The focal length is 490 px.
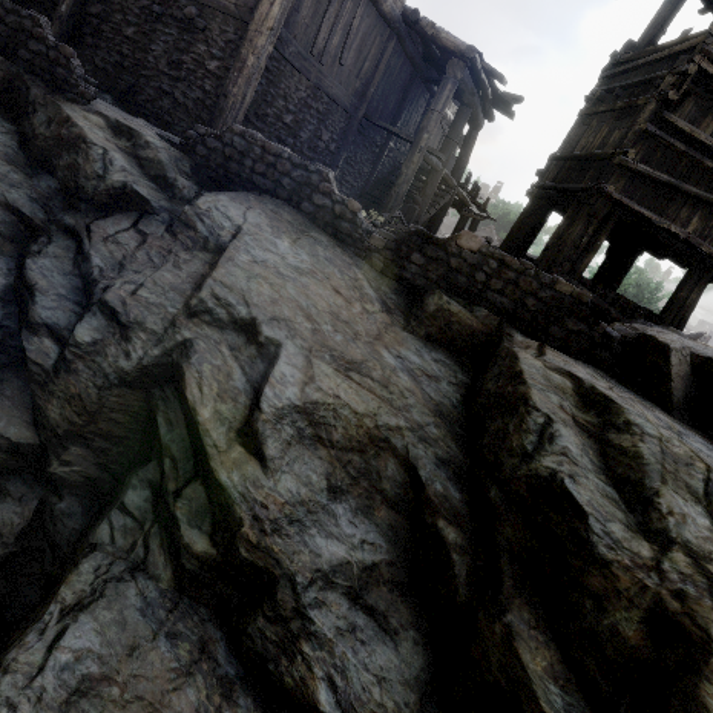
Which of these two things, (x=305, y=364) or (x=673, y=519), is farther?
(x=305, y=364)

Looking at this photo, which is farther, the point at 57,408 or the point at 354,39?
the point at 354,39

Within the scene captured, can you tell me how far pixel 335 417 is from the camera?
16.3 ft

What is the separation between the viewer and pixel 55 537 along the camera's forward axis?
5.37 metres

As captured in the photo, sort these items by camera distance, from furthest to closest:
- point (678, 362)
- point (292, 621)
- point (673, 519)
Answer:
point (678, 362) > point (292, 621) > point (673, 519)

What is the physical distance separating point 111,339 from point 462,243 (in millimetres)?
4402

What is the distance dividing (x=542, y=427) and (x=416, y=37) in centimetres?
1387

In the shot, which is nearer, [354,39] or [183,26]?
[183,26]

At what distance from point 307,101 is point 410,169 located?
339cm

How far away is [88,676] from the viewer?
3.77 meters

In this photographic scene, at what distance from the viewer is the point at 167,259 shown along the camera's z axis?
19.7 ft

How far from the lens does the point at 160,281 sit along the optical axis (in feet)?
18.2

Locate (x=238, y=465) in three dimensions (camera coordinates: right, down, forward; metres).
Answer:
(-1.07, 0.96, 4.46)

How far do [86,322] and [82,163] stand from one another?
261cm

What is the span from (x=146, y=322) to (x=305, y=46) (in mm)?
8185

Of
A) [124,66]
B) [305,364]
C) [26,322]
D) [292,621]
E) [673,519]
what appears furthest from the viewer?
[124,66]

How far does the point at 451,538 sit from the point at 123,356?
3771 millimetres

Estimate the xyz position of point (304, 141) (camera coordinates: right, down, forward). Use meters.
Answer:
(-1.32, -5.43, 11.93)

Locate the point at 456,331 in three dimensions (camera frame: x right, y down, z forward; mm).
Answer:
(1248, -330, 6250)

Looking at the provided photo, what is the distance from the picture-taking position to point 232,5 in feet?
29.1

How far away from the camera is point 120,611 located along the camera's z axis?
4.15 metres

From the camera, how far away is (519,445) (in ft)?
15.0

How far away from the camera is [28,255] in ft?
19.8
